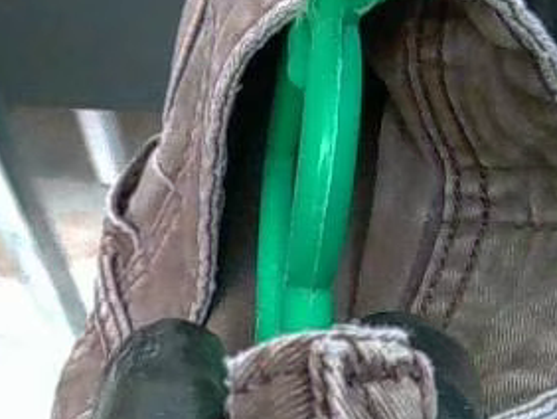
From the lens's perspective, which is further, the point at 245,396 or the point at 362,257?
the point at 362,257

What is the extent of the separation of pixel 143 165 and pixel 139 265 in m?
0.022

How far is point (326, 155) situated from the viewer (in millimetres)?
91

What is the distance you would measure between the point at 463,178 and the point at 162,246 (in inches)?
1.83

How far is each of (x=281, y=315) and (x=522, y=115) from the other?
1.46 inches

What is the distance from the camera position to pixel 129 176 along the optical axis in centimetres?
14.6

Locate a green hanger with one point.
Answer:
(332, 125)

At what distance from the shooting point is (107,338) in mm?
132

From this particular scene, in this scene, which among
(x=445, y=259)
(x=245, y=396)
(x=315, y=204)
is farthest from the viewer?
(x=445, y=259)

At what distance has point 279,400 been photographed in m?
0.061

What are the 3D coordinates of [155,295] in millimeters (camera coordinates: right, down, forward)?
(-19, 14, 124)

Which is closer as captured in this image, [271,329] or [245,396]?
[245,396]

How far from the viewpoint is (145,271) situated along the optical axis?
0.425 ft

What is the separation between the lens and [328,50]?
9.0 centimetres

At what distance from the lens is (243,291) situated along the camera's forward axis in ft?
0.368

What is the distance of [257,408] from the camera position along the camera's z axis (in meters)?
0.062

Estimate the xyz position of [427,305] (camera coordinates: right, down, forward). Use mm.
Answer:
(21, 14, 114)

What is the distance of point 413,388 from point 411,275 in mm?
53
